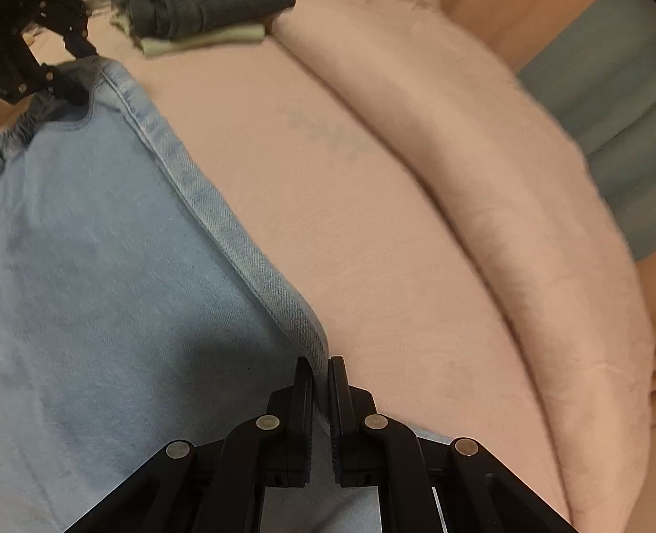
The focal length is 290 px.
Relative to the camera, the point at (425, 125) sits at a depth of 9.4 in.
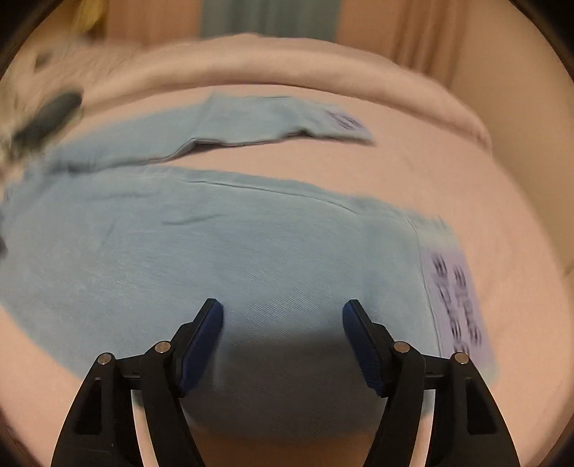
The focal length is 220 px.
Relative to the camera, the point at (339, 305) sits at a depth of 5.4 in.
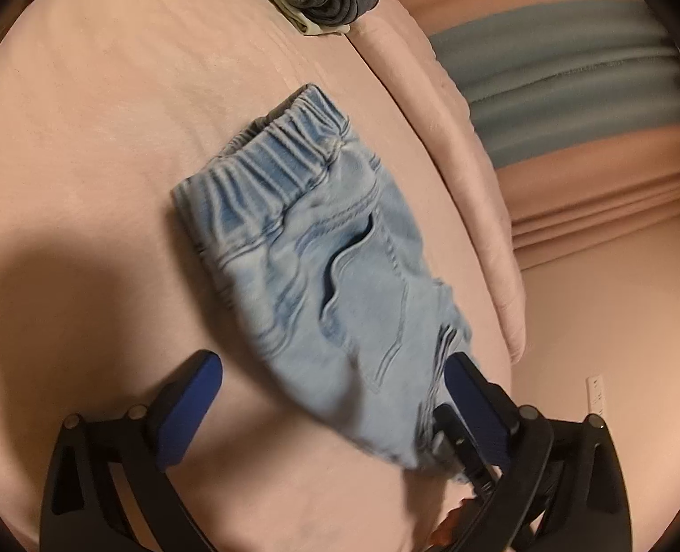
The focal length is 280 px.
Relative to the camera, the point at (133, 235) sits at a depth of 3.5 in.
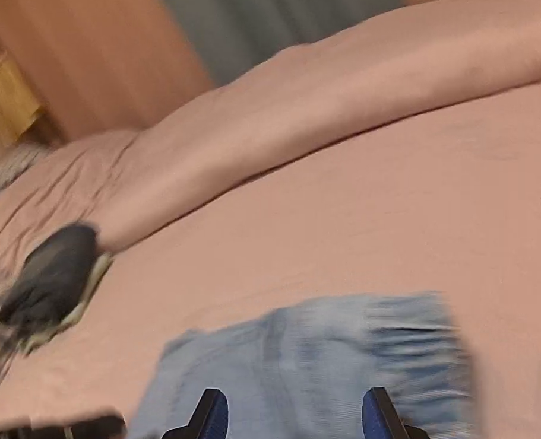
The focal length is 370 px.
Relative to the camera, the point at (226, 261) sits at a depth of 15.1 in.
